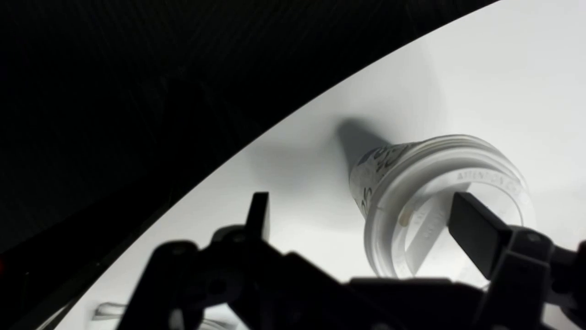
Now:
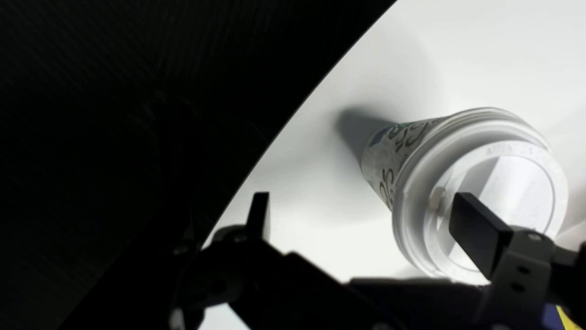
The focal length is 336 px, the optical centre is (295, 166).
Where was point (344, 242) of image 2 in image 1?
[310, 246]
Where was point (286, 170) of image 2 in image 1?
[276, 158]
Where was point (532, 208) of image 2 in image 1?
hidden
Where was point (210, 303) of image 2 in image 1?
on the gripper
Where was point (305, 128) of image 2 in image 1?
[306, 123]
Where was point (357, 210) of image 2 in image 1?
[332, 219]
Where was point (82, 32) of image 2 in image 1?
out of view
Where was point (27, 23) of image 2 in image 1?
out of view
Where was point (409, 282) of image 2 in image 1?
on the gripper
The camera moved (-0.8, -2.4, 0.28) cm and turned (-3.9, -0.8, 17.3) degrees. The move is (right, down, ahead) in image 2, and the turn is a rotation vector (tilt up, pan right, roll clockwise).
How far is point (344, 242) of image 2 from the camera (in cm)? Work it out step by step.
In image 1: (310, 246)
Lens distortion: small
Without the rotation = (310, 246) rotated by (3.9, 0.8, -17.3) degrees = (334, 214)
Disparity in y = 214 - 242 = -28 px
Pixels from centre = 214 - 166 = 48 px
Depth = (focal length * move down - pixels from centre * move ahead) / disparity = (336 * (-2.4) - 48 * 0.28) / (-28) = (-806.4 - 13.44) / (-28) = -819.84 / (-28) = 29.3 cm
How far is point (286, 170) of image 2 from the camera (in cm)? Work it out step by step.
In image 1: (276, 158)
Lens distortion: small
Without the rotation = (276, 158) rotated by (3.9, 0.8, -17.3) degrees = (276, 141)
Disparity in y = 141 - 170 = -29 px
Pixels from centre = 141 - 166 = -25 px
Depth = (focal length * move down - pixels from centre * move ahead) / disparity = (336 * (-2.4) - (-25) * 0.28) / (-29) = (-806.4 - (-7)) / (-29) = -799.4 / (-29) = 27.6 cm
